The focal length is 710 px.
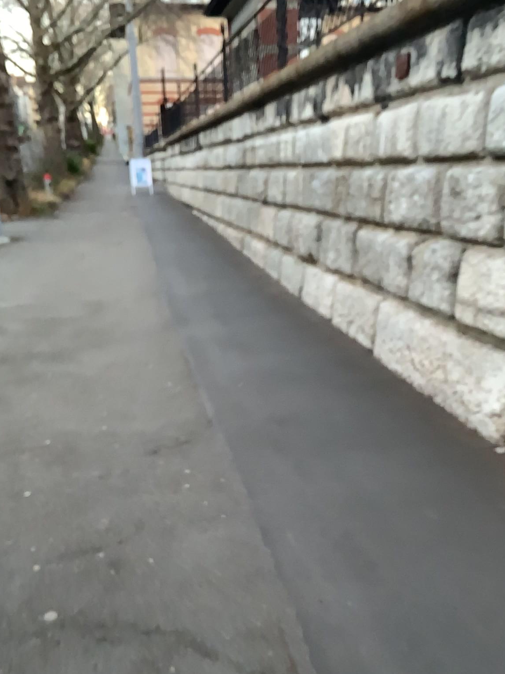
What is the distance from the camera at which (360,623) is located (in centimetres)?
222

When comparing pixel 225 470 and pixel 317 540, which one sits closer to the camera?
pixel 317 540

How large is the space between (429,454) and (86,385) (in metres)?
2.32

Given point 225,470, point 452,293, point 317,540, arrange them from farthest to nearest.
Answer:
point 452,293, point 225,470, point 317,540

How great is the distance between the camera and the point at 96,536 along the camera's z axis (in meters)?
2.78

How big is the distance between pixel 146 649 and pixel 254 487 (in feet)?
3.52

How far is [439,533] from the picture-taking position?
107 inches

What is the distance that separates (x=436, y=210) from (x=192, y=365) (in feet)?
6.30

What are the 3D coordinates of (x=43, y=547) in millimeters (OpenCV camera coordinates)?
(-798, 803, 2727)

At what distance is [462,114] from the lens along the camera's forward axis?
4.09 m

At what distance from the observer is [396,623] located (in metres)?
2.22

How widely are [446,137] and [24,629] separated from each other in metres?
3.49

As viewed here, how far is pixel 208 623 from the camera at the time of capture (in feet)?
7.43

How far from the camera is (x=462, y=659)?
2.05 m

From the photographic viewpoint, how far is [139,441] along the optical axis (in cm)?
370

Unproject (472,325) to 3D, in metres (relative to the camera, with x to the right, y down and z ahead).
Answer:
(1.22, -0.06, 3.91)

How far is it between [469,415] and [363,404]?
61 cm

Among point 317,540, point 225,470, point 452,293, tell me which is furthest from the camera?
point 452,293

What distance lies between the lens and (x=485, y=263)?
3.78 meters

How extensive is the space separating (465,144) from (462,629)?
2781mm

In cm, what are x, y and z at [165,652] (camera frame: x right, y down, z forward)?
(-26, 95, 214)

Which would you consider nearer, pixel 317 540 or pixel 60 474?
pixel 317 540
